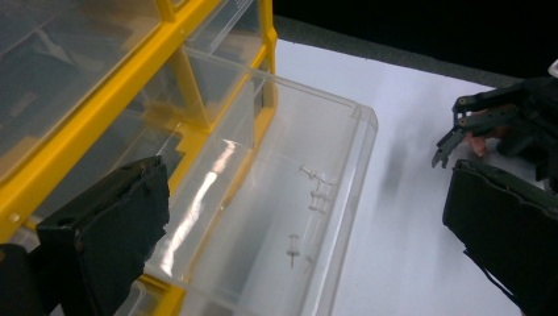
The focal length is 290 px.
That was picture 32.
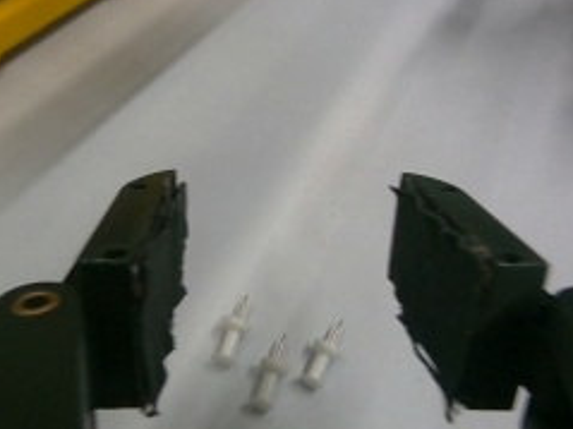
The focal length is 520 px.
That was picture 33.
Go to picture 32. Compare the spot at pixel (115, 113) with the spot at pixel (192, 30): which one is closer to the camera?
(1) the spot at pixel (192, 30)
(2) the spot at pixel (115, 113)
2
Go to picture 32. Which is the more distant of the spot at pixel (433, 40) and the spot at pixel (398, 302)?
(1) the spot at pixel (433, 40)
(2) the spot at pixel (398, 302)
1
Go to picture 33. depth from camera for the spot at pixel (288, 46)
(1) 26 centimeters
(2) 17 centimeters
1
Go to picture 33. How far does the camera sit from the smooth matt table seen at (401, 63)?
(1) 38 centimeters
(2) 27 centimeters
2
